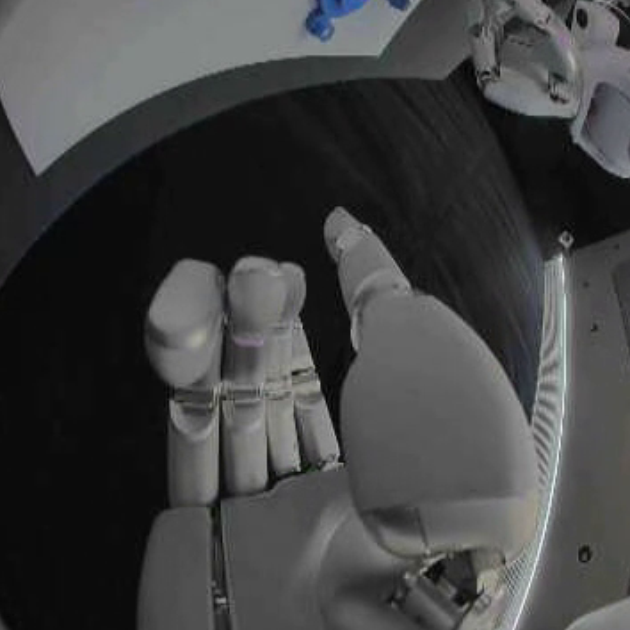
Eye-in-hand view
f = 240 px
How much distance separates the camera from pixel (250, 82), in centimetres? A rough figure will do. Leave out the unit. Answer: 20
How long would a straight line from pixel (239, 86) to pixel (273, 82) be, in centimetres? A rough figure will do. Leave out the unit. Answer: 5
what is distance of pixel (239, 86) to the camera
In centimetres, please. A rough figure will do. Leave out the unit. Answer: 19
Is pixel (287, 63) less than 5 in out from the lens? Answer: No.
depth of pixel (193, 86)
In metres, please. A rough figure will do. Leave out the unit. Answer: 0.16
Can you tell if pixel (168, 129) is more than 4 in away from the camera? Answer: Yes.
